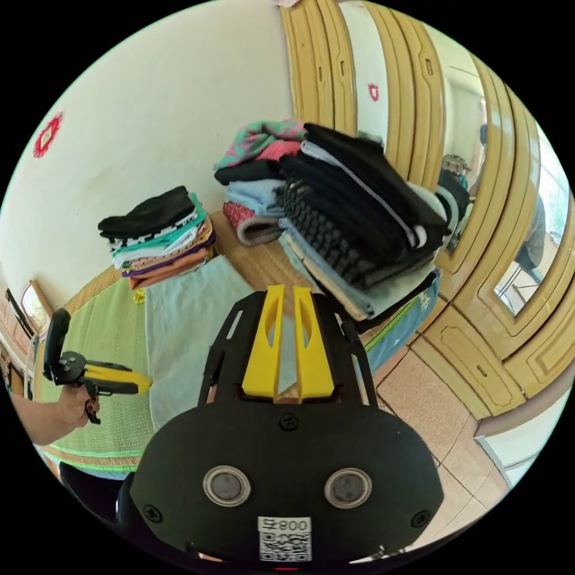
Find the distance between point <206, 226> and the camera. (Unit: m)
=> Roughly 0.472 m
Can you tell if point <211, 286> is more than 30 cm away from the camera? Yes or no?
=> Yes
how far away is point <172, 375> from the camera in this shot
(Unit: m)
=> Roughly 0.272 m
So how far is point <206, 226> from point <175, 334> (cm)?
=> Roughly 33.8 cm
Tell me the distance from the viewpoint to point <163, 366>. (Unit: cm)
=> Roughly 27.9 cm
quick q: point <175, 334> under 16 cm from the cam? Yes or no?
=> No
